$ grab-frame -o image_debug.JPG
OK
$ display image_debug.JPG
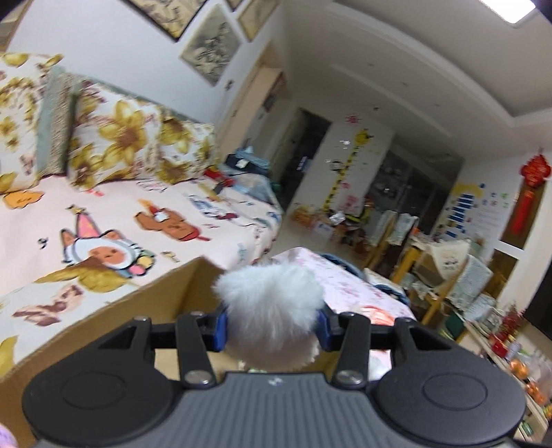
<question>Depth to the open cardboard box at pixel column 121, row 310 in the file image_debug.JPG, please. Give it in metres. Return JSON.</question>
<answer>{"result_m": 0.174}</answer>
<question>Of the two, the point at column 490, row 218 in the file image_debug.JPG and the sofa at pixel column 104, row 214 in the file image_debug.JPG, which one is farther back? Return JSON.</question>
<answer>{"result": "point at column 490, row 218 in the file image_debug.JPG"}</answer>
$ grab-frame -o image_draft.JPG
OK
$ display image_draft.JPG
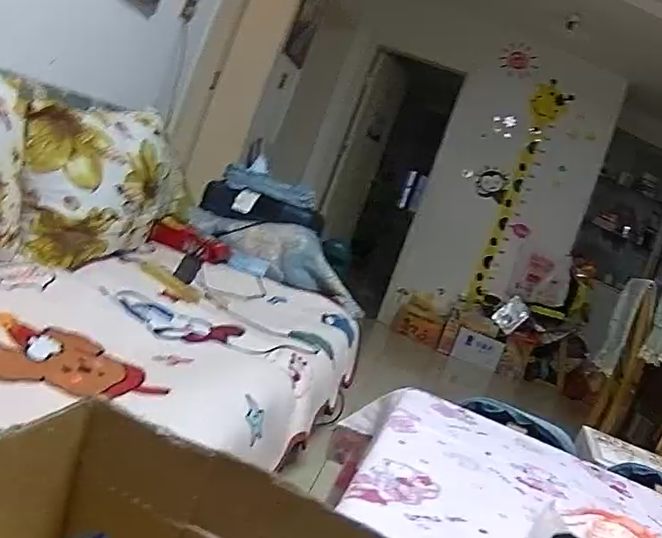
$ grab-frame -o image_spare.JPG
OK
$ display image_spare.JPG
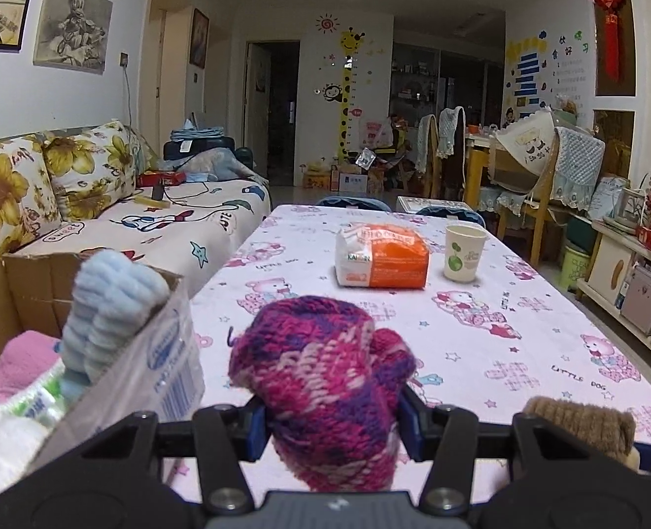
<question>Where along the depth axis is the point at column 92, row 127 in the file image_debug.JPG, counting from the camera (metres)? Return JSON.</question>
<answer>{"result_m": 0.627}</answer>
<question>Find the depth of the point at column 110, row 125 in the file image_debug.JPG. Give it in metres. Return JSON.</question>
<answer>{"result_m": 0.675}</answer>
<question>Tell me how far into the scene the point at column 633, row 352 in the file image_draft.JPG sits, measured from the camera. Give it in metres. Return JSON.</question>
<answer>{"result_m": 2.485}</answer>
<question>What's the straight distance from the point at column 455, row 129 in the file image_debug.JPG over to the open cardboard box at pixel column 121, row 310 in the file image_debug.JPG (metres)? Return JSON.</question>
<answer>{"result_m": 3.511}</answer>
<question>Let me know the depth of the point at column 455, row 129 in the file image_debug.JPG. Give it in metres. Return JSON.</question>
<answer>{"result_m": 2.358}</answer>
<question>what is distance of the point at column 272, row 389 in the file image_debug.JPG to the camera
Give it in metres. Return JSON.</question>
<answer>{"result_m": 0.056}</answer>
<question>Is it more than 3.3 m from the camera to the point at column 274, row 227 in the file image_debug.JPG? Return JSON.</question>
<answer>{"result": false}</answer>
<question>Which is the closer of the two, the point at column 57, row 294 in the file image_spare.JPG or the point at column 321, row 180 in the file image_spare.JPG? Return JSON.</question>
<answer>{"result": "point at column 57, row 294 in the file image_spare.JPG"}</answer>
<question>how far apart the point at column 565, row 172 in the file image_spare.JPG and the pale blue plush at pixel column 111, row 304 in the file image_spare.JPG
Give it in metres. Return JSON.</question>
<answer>{"result_m": 2.010}</answer>
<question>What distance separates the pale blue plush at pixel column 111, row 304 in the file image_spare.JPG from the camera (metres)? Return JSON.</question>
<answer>{"result_m": 0.157}</answer>
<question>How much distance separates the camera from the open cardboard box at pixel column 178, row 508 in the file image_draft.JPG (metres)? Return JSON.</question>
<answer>{"result_m": 0.279}</answer>
